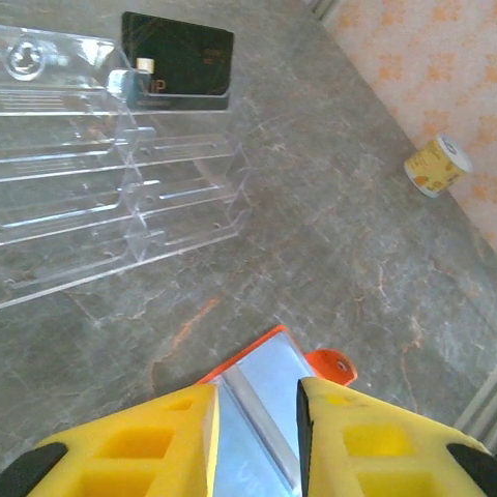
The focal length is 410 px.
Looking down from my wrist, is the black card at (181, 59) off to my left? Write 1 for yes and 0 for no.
1
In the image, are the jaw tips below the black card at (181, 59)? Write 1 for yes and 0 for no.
1
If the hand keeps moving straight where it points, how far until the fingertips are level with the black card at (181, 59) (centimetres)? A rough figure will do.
23
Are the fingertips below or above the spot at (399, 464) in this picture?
above
